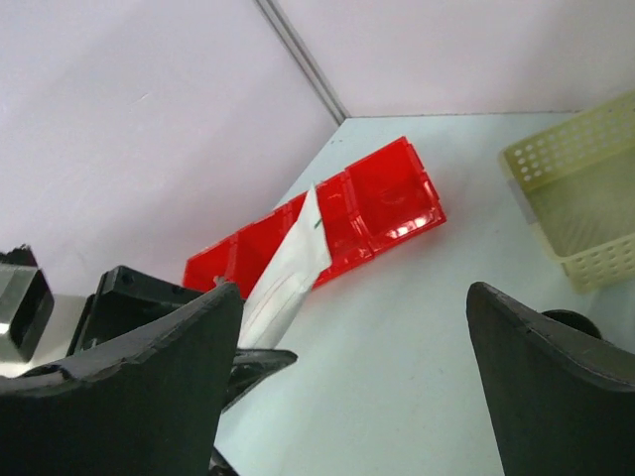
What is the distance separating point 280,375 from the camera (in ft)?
2.112

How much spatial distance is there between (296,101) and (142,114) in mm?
345

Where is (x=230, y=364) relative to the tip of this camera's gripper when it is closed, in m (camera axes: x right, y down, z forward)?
(-0.040, 0.022, -0.012)

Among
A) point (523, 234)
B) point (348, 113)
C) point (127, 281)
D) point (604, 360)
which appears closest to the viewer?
point (604, 360)

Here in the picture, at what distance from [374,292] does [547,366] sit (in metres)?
0.561

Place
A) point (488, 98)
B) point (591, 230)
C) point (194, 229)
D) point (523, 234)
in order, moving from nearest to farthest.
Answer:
1. point (591, 230)
2. point (523, 234)
3. point (488, 98)
4. point (194, 229)

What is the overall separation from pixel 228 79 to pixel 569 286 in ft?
2.445

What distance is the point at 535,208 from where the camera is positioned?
0.560 metres

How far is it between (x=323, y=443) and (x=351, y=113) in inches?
30.01

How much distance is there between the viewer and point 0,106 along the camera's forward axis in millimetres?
691

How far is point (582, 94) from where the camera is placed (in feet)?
2.030

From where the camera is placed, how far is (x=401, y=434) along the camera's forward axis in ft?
1.569

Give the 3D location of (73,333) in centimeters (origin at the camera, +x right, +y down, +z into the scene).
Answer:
(-14.8, 5.9, 27.2)

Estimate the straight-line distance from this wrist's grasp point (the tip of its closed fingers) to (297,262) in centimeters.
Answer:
6.6

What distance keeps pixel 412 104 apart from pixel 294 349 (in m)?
0.553

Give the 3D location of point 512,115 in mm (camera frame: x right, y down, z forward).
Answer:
(337, -212, 711)

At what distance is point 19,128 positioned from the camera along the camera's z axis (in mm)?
711

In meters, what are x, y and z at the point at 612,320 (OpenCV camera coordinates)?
(0.309, 0.087, 0.419)

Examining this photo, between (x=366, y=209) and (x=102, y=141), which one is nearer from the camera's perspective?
(x=366, y=209)

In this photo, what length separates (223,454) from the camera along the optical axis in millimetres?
611

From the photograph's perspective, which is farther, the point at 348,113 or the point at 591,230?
the point at 348,113

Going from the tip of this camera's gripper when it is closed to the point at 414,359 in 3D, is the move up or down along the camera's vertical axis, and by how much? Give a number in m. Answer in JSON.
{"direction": "down", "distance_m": 0.135}

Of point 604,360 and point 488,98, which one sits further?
point 488,98

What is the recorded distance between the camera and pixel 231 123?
92.2 cm

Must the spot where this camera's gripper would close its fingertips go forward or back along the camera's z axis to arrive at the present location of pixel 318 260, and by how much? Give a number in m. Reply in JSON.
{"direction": "forward", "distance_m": 0.053}

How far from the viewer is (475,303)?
134mm

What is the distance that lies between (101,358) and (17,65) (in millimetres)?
793
